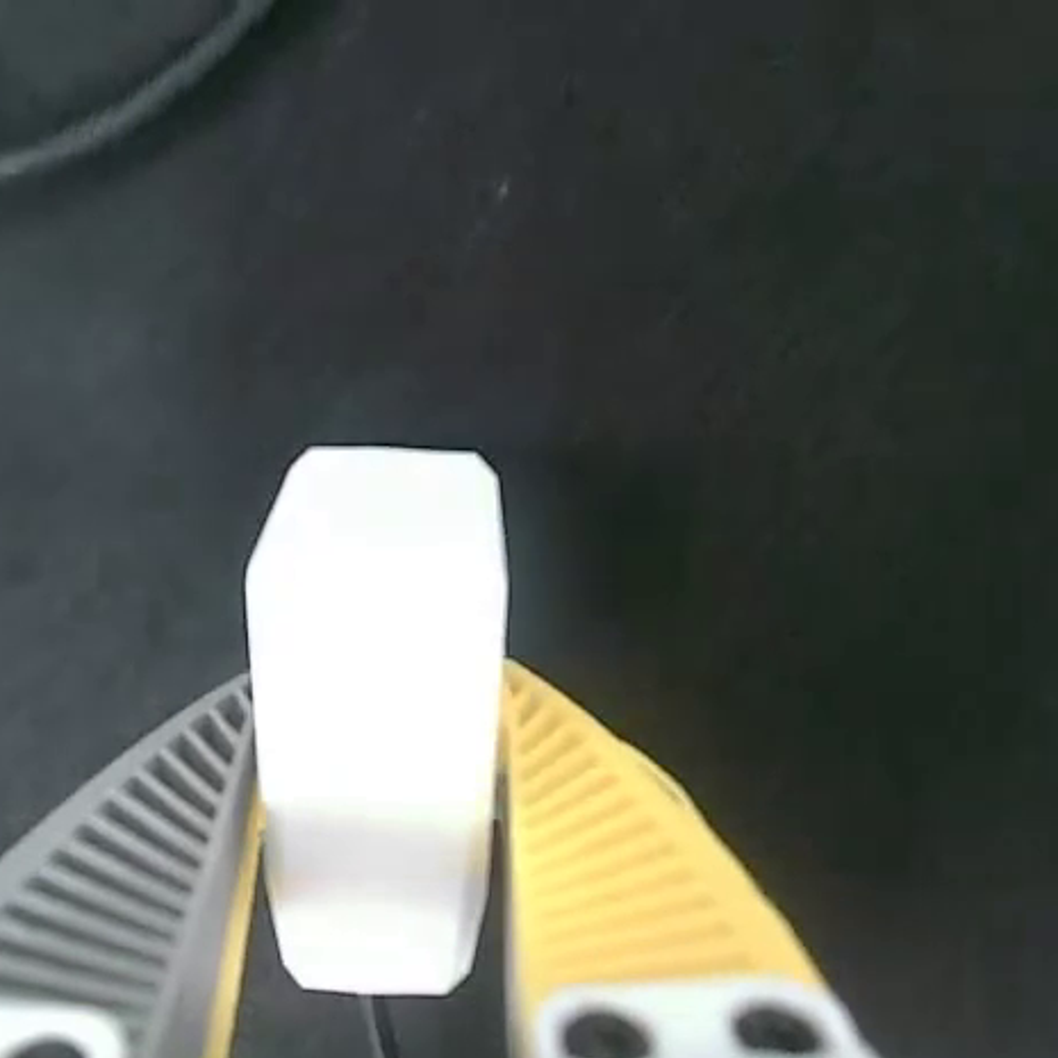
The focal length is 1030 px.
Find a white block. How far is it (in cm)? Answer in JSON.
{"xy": [374, 579], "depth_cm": 9.2}
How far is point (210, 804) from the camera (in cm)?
10.0
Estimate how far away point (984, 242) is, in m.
0.103
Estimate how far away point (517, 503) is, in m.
0.115
